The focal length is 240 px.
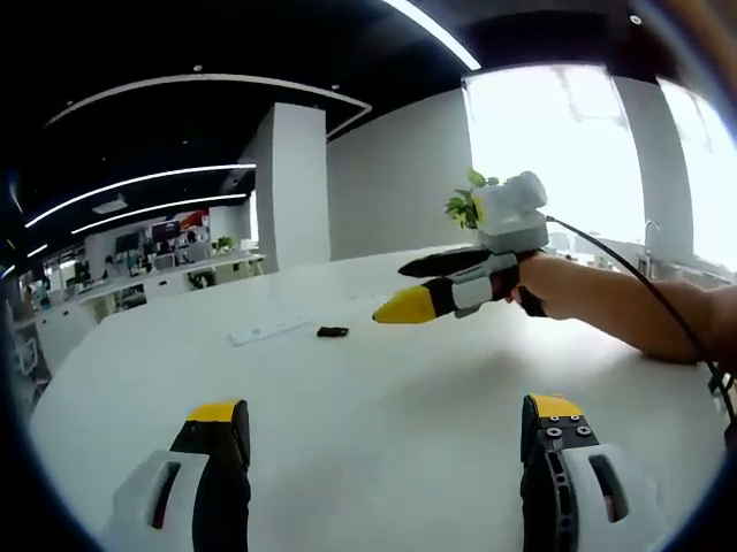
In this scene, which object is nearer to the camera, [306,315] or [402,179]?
[306,315]

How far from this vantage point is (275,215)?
2.302 m

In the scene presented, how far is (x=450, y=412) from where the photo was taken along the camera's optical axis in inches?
6.64

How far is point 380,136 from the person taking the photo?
2721 mm

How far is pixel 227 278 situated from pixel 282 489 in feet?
14.806

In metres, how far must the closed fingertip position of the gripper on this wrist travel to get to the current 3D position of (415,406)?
0.078

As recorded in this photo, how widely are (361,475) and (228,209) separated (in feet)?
19.985

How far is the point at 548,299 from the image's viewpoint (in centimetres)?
19.6

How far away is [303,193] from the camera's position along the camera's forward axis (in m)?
2.466

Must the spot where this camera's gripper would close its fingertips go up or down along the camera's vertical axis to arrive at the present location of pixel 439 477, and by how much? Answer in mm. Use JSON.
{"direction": "down", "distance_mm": 62}

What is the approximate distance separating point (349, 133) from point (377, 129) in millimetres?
554

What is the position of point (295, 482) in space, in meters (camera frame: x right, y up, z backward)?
(-0.052, -0.117, -0.108)

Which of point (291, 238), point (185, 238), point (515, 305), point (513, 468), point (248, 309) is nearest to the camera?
point (513, 468)

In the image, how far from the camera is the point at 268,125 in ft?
6.832

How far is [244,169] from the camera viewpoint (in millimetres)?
4196

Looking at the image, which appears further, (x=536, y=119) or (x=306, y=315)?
(x=536, y=119)

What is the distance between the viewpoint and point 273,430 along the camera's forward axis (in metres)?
0.151

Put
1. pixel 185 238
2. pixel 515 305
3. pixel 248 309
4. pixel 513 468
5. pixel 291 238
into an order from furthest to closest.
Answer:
pixel 185 238, pixel 291 238, pixel 248 309, pixel 515 305, pixel 513 468

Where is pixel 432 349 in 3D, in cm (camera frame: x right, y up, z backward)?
(6.0, -6.8, -27.3)

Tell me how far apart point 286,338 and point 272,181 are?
2.445 m

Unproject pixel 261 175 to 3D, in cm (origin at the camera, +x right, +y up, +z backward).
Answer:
(-137.0, 133.1, -236.6)

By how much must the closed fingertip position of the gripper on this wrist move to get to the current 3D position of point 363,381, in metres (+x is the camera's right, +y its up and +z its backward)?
(-0.013, -0.036, -0.095)

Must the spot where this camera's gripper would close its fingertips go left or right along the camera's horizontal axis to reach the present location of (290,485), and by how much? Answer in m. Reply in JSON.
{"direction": "left", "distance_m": 0.051}

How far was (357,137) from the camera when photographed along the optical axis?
297.4 cm

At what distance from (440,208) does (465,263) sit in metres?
2.419

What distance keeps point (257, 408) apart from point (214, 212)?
618.8 cm
